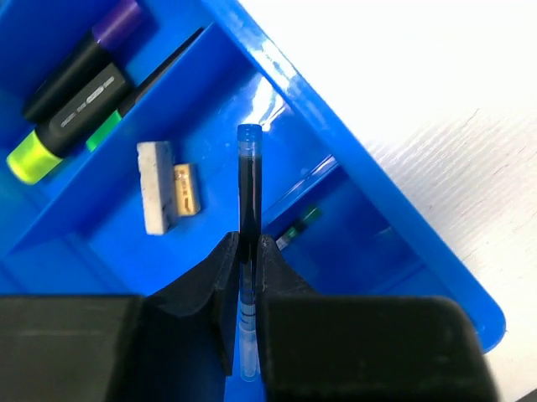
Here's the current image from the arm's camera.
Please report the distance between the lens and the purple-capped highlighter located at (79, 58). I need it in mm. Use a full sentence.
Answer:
The estimated depth of the purple-capped highlighter located at (79, 58) from the camera is 197 mm.
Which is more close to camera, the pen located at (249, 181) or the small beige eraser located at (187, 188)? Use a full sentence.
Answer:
Out of the pen located at (249, 181) and the small beige eraser located at (187, 188), closest to the camera is the pen.
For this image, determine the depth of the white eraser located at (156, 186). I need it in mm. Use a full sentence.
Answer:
The range from the camera to the white eraser located at (156, 186) is 188 mm.
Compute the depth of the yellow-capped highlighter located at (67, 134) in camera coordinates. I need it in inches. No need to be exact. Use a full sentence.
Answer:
Looking through the camera, the yellow-capped highlighter located at (67, 134) is about 8 in away.
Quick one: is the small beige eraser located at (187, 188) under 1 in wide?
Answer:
Yep
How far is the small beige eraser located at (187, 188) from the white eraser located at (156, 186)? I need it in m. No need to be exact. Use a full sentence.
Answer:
Measured in 3D, the distance from the small beige eraser located at (187, 188) to the white eraser located at (156, 186) is 0.02 m.
